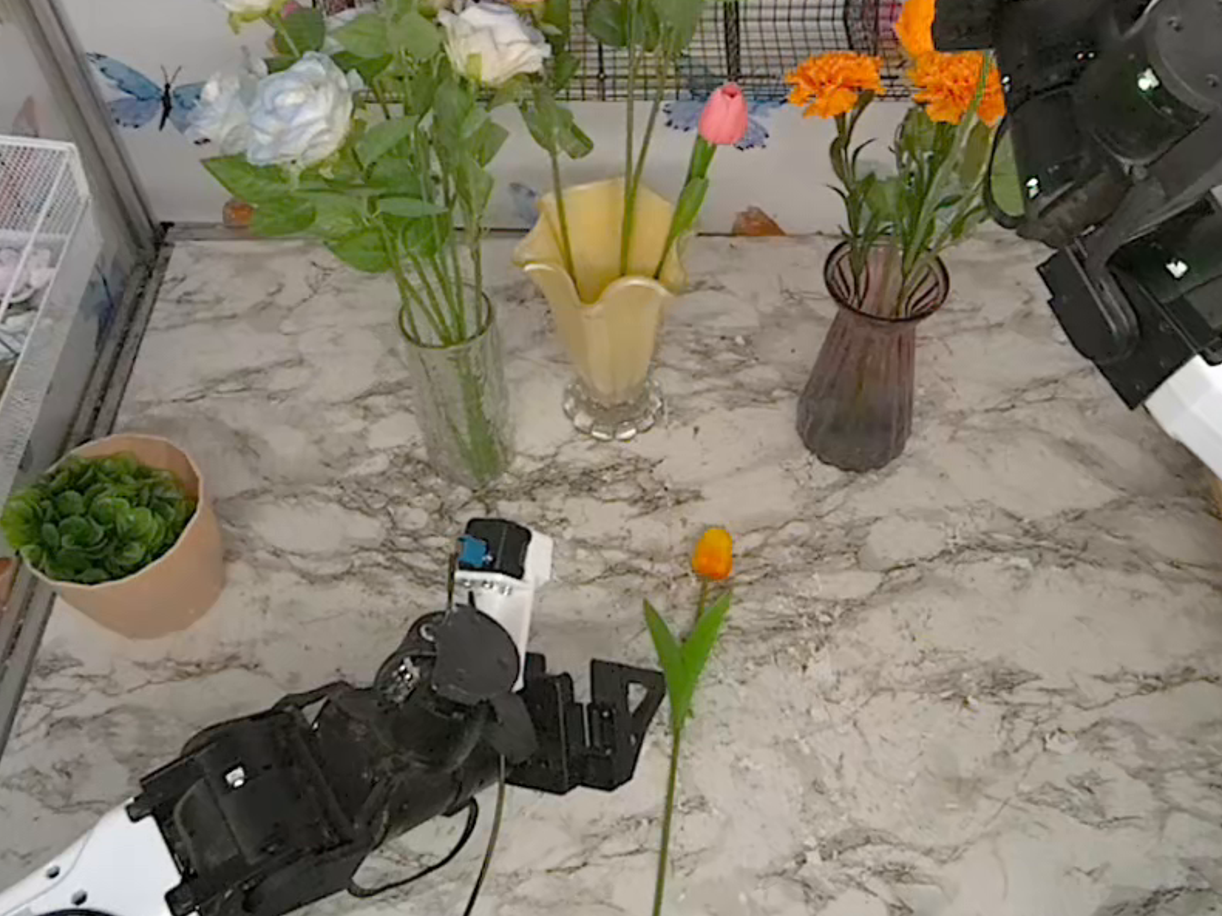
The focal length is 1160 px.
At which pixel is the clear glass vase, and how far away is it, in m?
(461, 399), 0.978 m
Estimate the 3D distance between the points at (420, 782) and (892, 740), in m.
0.453
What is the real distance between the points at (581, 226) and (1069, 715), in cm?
54.9
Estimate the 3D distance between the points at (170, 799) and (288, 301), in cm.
72.8
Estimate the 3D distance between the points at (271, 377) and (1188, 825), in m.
0.864
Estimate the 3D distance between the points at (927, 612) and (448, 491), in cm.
42.4
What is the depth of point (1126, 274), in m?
0.509
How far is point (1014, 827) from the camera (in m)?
0.854
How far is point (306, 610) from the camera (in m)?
0.966
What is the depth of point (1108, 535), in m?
1.009
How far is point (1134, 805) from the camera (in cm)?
86.3
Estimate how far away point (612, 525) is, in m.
1.017
